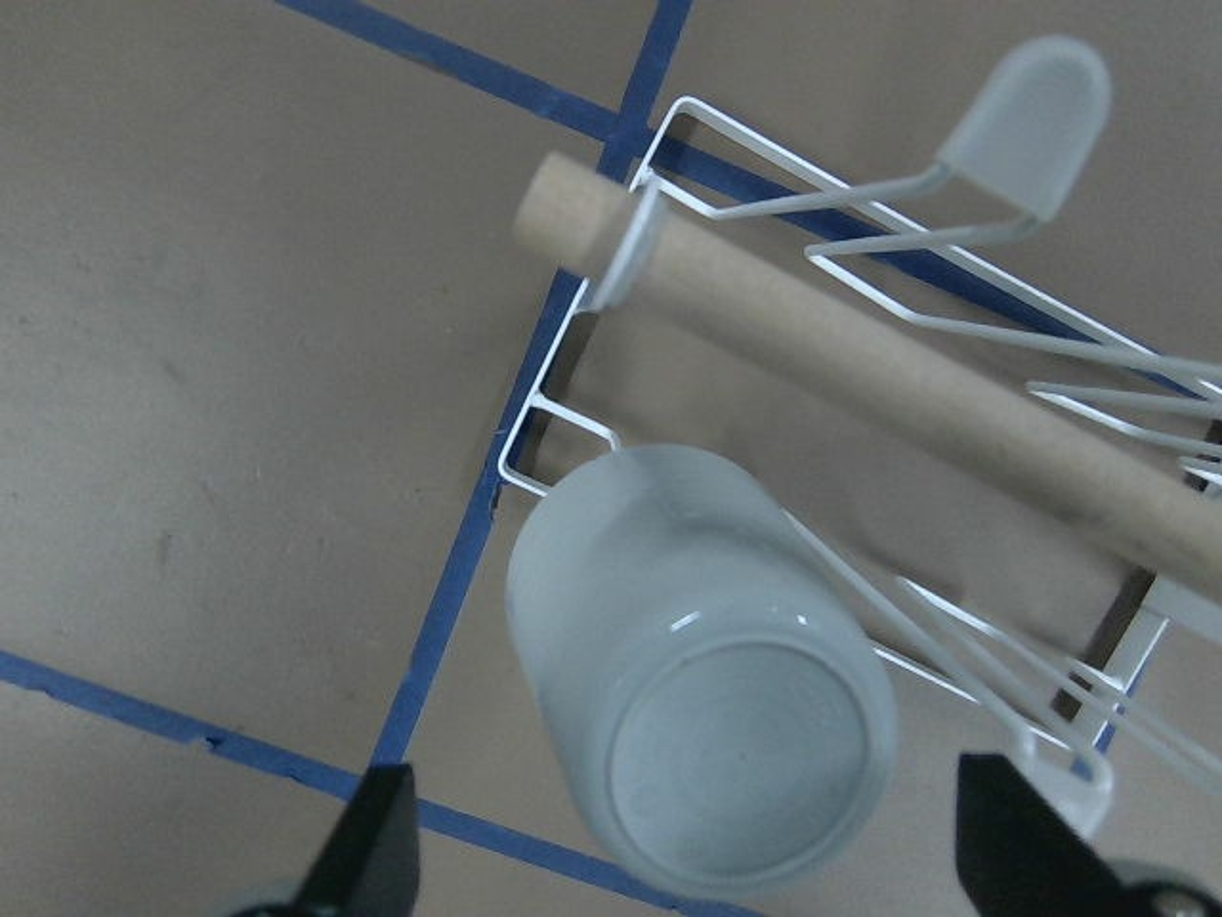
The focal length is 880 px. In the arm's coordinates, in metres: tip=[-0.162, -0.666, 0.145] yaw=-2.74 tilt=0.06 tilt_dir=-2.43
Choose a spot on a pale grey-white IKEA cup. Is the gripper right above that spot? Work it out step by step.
Pale grey-white IKEA cup: at (699, 728)
Where the gripper would land: (681, 784)
Error right in the picture ≈ 0.002 m
Error up in the picture ≈ 0.017 m
Picture right, in the arm's axes = (cos(yaw), sin(yaw)) = (cos(-2.74), sin(-2.74)) = (-0.920, -0.391)
Picture up, in the arm's axes = (-sin(yaw), cos(yaw)) = (0.391, -0.920)
Move = error right * picture right + error up * picture up = 0.002 * (-0.920, -0.391) + 0.017 * (0.391, -0.920) = (0.005, -0.016) m
Target = tip + move = (-0.162, -0.666) + (0.005, -0.016) = (-0.157, -0.682) m
Length of the move = sqrt(0.005^2 + (-0.016)^2) = 0.017 m
Lined up (within 0.02 m)? 0.017 < 0.02, so yes
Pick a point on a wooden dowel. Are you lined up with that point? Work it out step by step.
Wooden dowel: at (860, 363)
Where the gripper would land: (681, 784)
Error right in the picture ≈ 0.021 m
Error up in the picture ≈ 0.075 m
Picture right, in the arm's axes = (cos(yaw), sin(yaw)) = (cos(-2.74), sin(-2.74)) = (-0.920, -0.391)
Picture up, in the arm's axes = (-sin(yaw), cos(yaw)) = (0.391, -0.920)
Move = error right * picture right + error up * picture up = 0.021 * (-0.920, -0.391) + 0.075 * (0.391, -0.920) = (0.010, -0.077) m
Target = tip + move = (-0.162, -0.666) + (0.010, -0.077) = (-0.152, -0.743) m
Length of the move = sqrt(0.010^2 + (-0.077)^2) = 0.078 m
Lined up (within 0.02 m)? 0.078 >= 0.02, so no
